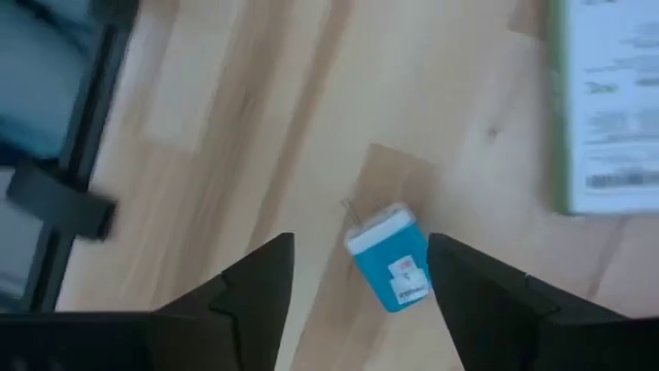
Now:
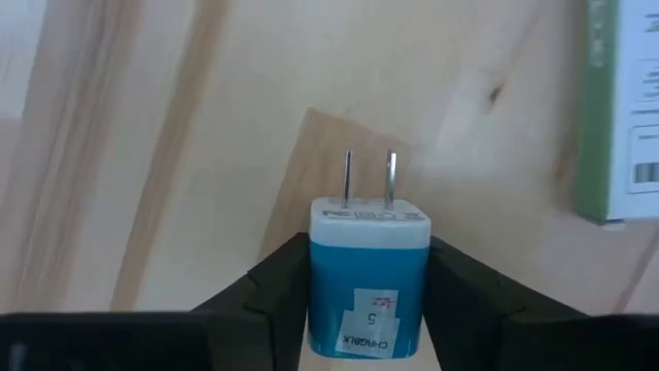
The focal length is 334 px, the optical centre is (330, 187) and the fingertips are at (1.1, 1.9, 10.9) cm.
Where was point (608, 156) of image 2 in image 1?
[570, 170]
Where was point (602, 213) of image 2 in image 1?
[566, 208]
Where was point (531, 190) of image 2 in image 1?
[523, 197]
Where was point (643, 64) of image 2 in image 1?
[588, 112]
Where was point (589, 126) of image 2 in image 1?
[558, 151]
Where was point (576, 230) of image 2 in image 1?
[558, 225]
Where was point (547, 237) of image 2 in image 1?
[536, 229]
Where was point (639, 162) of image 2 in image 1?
[592, 174]
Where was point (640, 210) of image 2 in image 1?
[596, 207]
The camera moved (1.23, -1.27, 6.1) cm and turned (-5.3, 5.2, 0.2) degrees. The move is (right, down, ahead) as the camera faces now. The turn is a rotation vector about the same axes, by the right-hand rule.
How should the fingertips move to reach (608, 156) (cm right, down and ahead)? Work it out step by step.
Match in image 1: (570, 170)
Lens distortion: small
Without the rotation = (570, 170) rotated by (5.3, -5.2, -0.2) degrees = (528, 140)
Shift in x = 528 − 608 = -80 px
Pixels from centre = 528 − 330 = 198 px
Depth = (focal length × move right − pixels from centre × move ahead) ÷ shift = (334 × 1.23 − 198 × 6.1) ÷ (-80) = (410.82 − 1207.8) ÷ (-80) = -796.98 ÷ (-80) = 10.0 cm
Right of the camera = (x − centre x) × depth ÷ focal length = (608 − 330) × 10.0 ÷ 334 = 8.3 cm
Down from the camera = (y − centre y) × depth ÷ focal length = (156 − 187) × 10.0 ÷ 334 = -0.9 cm
Offset = (right, down, depth) − fingertips = (8.3, -0.9, 10.0) − (1.1, 1.9, 10.9) = (7.2, -2.8, -0.9) cm
Between the fingers? no
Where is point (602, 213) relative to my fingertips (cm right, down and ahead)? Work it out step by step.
Match in image 1: (566, 208)
Lens distortion: small
Without the rotation = (566, 208) rotated by (5.3, -5.2, -0.2) degrees = (523, 176)
Shift in x = 523 − 602 = -79 px
Pixels from centre = 523 − 330 = 193 px
Depth = (focal length × move right − pixels from centre × move ahead) ÷ shift = (334 × 1.23 − 193 × 6.1) ÷ (-79) = (410.82 − 1177.3) ÷ (-79) = -766.48 ÷ (-79) = 9.7 cm
Right of the camera = (x − centre x) × depth ÷ focal length = (602 − 330) × 9.7 ÷ 334 = 7.9 cm
Down from the camera = (y − centre y) × depth ÷ focal length = (213 − 187) × 9.7 ÷ 334 = 0.8 cm
Offset = (right, down, depth) − fingertips = (7.9, 0.8, 9.7) − (1.1, 1.9, 10.9) = (6.8, -1.1, -1.2) cm
Between the fingers? no
